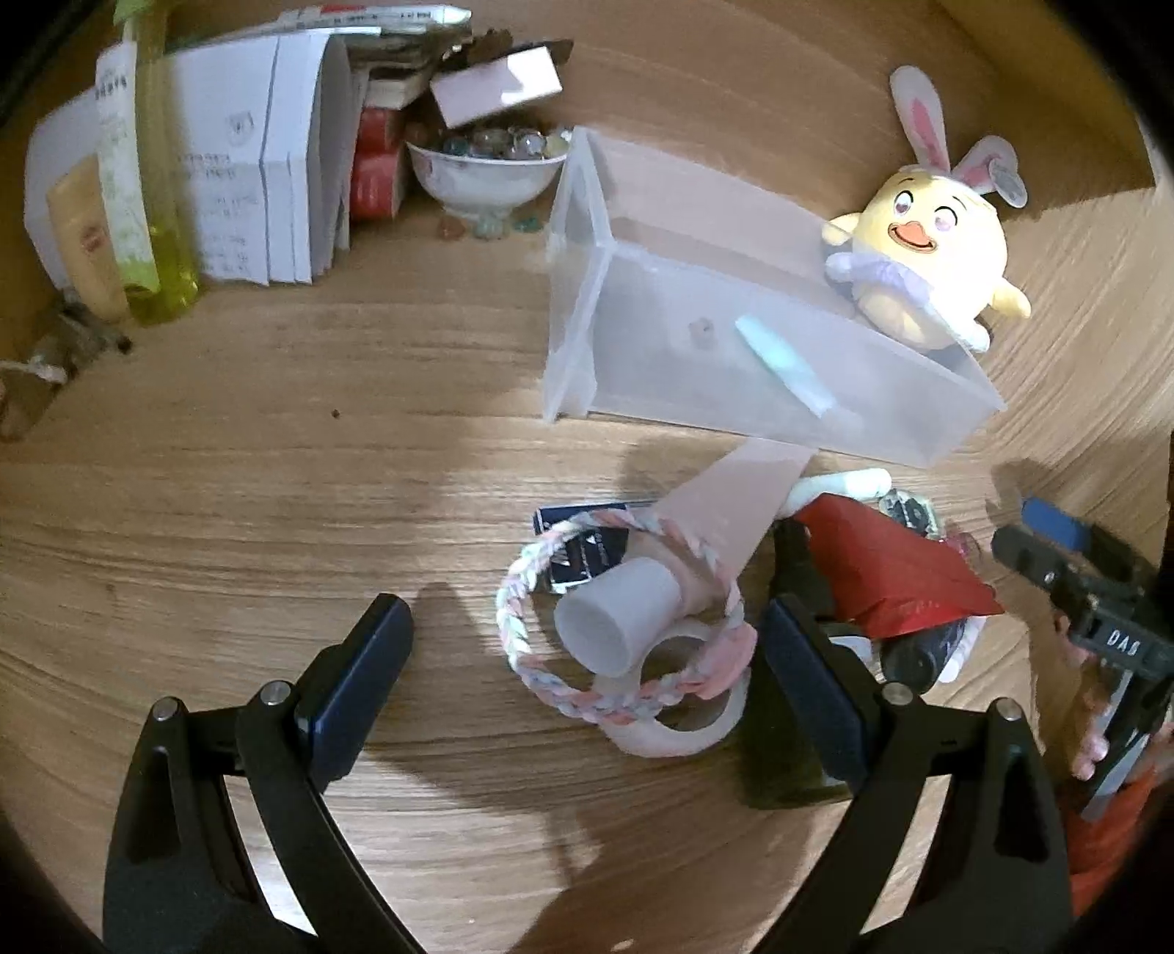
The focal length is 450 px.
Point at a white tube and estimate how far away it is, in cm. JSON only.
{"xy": [609, 621], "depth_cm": 8.7}
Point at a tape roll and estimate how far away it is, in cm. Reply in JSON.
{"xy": [646, 737], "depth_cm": 9.5}
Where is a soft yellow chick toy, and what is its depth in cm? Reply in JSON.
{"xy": [923, 266], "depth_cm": 26.1}
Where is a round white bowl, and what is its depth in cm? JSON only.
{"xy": [470, 187], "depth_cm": 21.6}
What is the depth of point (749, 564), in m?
0.16
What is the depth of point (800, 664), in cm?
8.4
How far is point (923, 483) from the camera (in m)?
0.23
